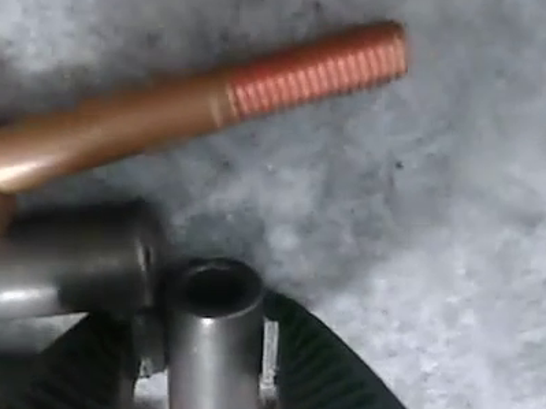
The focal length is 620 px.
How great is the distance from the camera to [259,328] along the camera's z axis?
10.6 centimetres

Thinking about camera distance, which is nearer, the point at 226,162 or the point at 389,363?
the point at 226,162

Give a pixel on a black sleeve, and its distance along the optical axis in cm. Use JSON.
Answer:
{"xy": [214, 368], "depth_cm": 10.3}

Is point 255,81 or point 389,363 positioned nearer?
point 255,81

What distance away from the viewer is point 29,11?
90 mm

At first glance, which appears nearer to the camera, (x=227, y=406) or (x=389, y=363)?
(x=227, y=406)

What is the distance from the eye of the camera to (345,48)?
0.090 meters

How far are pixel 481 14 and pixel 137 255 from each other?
2.54 inches

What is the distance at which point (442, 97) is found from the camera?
103mm

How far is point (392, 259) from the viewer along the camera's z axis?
4.66 inches

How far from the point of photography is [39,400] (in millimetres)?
89

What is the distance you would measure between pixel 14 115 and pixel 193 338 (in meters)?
0.047

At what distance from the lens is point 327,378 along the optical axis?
102 millimetres

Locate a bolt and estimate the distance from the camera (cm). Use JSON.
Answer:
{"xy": [151, 121], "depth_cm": 9.0}

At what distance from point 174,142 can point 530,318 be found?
0.272 feet

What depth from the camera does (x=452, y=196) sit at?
0.368 feet

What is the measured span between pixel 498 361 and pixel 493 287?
21 millimetres

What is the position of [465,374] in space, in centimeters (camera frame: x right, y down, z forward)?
(4.2, 3.7, 13.6)

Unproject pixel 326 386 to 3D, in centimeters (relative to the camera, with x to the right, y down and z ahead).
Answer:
(0.9, 2.9, 10.0)
